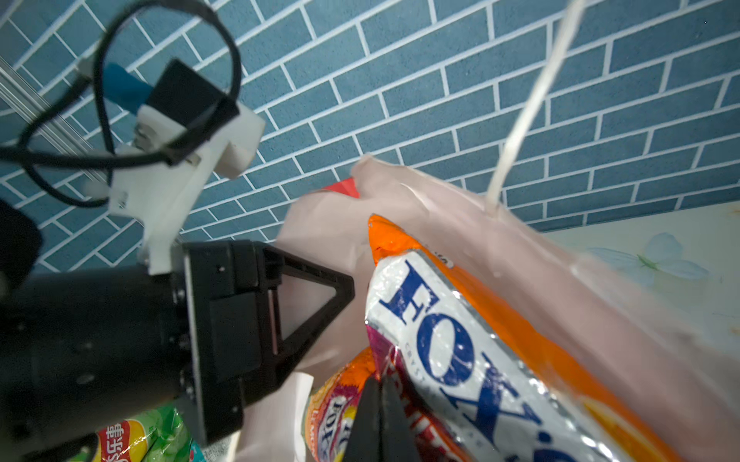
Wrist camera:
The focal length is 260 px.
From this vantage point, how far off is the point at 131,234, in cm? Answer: 61.1 cm or so.
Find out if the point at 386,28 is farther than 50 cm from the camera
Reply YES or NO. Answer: NO
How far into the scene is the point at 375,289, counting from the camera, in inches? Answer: The camera is 4.2 in from the point at 375,289.
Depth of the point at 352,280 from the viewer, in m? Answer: Around 0.167 m.
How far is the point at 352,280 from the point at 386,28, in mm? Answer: About 329 mm apart.
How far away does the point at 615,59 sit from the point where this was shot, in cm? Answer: It's 31.9 cm away.
